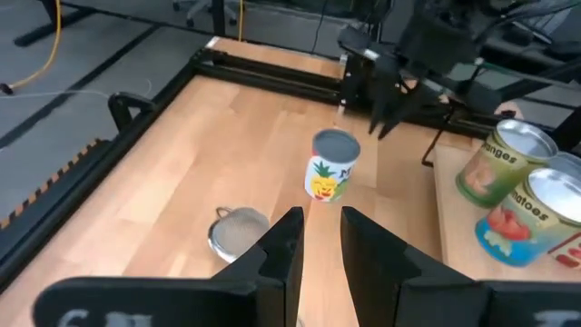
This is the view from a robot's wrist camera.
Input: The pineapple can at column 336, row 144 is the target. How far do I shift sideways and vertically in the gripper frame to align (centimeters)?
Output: right 4.6cm and down 5.1cm
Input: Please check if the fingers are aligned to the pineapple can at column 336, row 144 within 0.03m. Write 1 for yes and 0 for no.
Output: 0
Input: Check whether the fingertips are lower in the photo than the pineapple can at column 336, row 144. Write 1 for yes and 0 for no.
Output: 1
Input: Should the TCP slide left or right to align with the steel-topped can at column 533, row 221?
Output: right
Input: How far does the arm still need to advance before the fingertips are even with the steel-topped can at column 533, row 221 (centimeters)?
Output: around 16.1cm
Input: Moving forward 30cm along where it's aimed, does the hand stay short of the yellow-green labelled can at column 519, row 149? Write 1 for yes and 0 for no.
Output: 0
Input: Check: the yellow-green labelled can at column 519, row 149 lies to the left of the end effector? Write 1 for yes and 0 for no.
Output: 0
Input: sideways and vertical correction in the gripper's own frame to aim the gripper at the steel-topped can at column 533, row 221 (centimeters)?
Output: right 23.1cm and down 9.6cm
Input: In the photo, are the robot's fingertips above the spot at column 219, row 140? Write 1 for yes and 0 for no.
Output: 0
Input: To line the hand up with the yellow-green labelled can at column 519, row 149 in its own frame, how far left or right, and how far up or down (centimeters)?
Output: right 24.9cm and down 4.1cm
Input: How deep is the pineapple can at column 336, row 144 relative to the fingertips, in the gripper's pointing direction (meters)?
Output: around 0.280m
